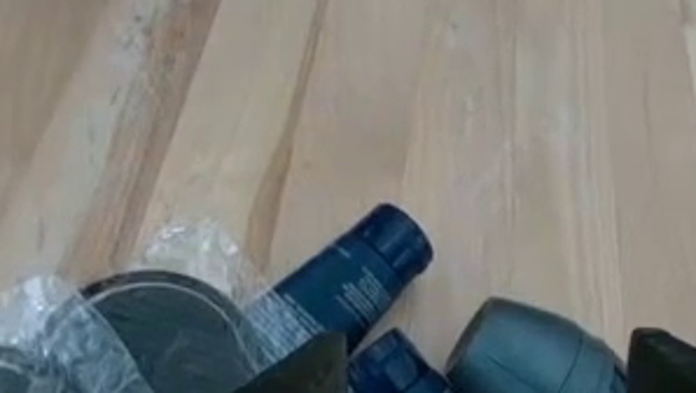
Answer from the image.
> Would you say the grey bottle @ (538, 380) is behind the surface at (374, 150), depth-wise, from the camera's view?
no
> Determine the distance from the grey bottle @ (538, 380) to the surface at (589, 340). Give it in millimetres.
25
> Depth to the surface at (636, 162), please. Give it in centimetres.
33.4
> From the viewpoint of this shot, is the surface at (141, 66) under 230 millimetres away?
no
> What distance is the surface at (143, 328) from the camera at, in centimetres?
24.1
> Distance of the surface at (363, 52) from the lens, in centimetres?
34.9
